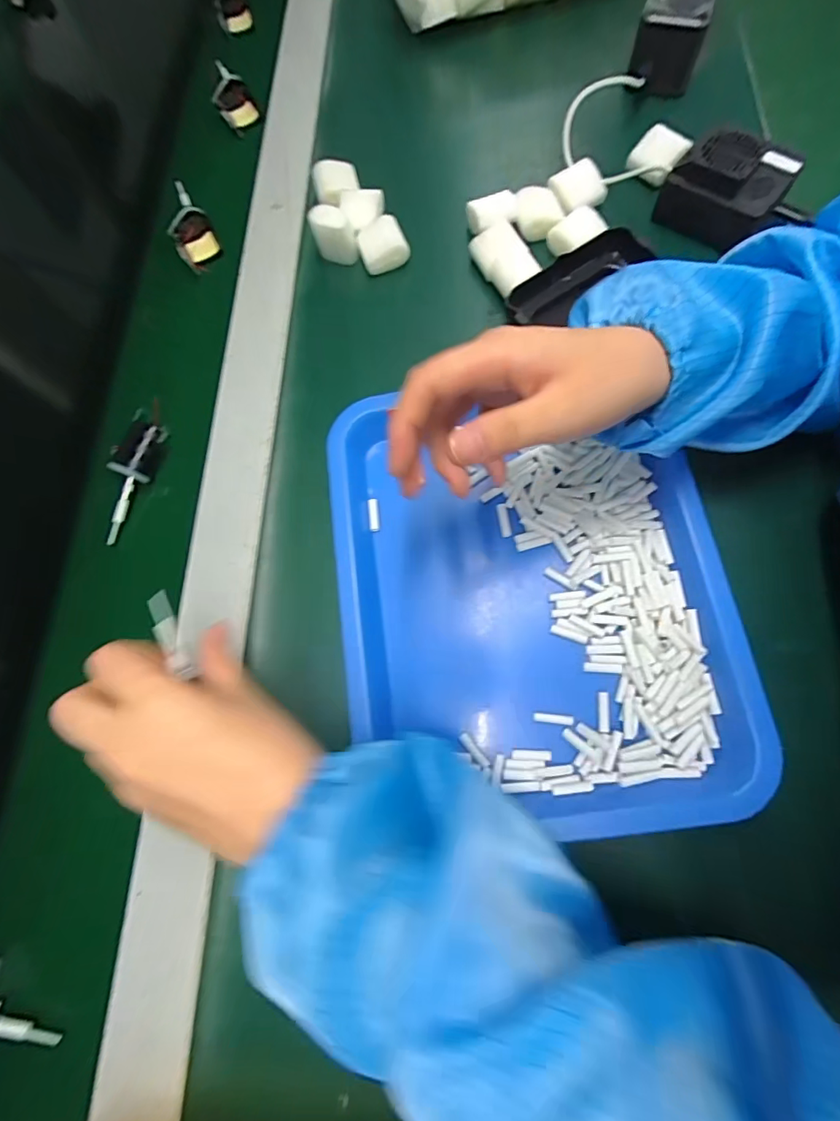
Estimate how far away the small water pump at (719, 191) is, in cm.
35.0
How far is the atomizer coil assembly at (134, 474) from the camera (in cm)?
35.1
